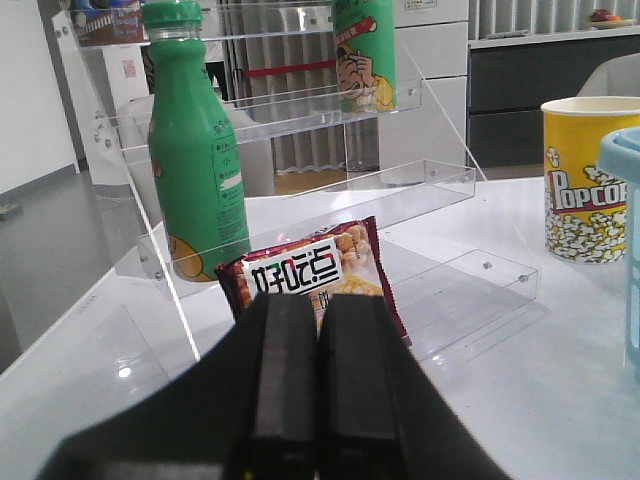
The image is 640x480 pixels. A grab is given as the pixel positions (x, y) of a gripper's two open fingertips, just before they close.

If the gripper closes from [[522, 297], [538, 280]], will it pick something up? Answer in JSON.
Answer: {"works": true}

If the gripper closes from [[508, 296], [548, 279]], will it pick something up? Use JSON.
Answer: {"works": true}

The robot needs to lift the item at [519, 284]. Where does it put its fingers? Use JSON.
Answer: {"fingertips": [[517, 293], [546, 286]]}

